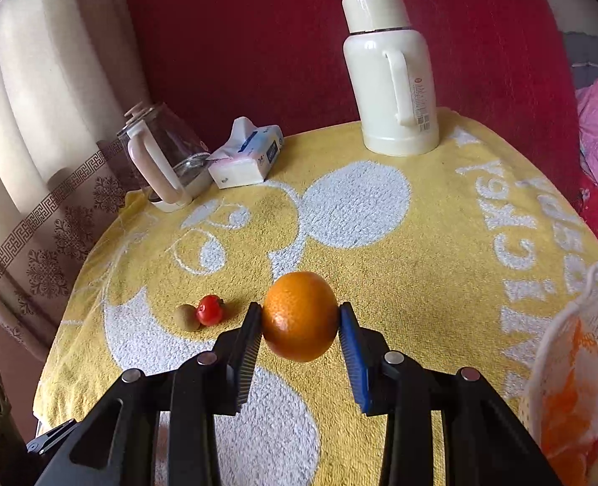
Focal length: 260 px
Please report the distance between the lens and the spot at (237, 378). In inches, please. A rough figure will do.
approx. 3 inches
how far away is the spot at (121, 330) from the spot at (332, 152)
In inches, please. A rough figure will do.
approx. 16 inches
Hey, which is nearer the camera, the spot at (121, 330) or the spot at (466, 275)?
the spot at (466, 275)
